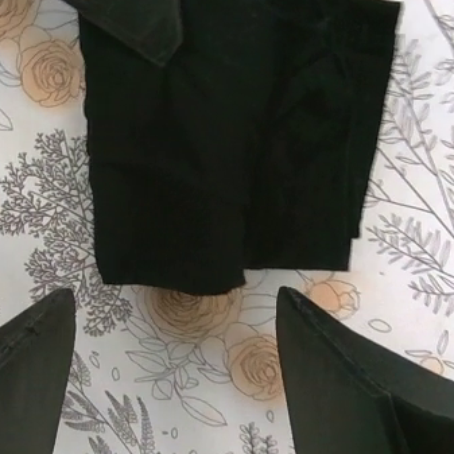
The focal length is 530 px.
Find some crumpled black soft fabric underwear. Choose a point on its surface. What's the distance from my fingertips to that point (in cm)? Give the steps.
Where the fingertips would meet: pixel (174, 301), depth ≈ 14.9 cm
Crumpled black soft fabric underwear: pixel (233, 135), depth ≈ 17.5 cm
Ahead = object depth − fingertip depth = 17.5 − 14.9 = 2.6 cm
Right of the fingertips ≈ 1.9 cm
Down from the fingertips ≈ -5.2 cm
Total distance = √(ahead² + right² + down²) = √(2.6² + 1.9² + (-5.2)²) = 6.1 cm
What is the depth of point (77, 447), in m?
0.23
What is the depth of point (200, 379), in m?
0.22
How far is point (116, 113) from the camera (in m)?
0.17
